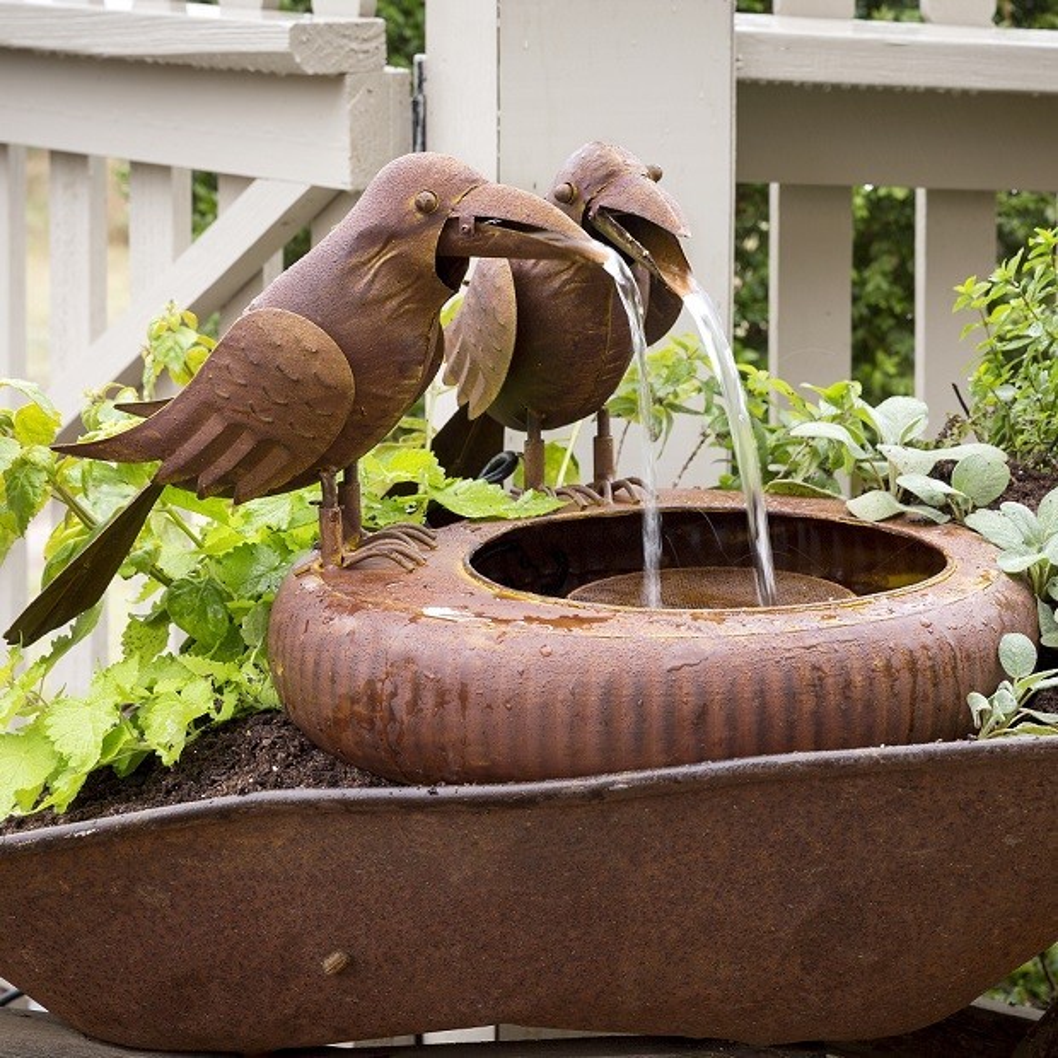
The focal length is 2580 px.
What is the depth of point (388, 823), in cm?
128.0
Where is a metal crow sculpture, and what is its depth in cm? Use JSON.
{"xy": [563, 321], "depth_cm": 150.1}
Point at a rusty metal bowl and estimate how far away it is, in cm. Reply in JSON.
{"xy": [639, 666], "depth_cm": 129.2}
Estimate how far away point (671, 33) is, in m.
1.843
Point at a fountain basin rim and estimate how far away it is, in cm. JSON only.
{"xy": [719, 505], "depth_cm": 155.2}
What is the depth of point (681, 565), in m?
1.562
